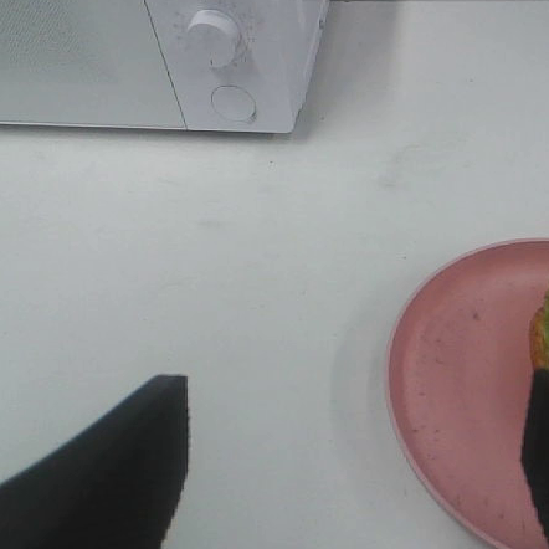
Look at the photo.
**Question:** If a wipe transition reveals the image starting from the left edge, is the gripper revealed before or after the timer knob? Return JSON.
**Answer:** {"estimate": "after"}

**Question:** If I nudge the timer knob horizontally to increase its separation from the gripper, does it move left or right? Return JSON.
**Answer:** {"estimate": "left"}

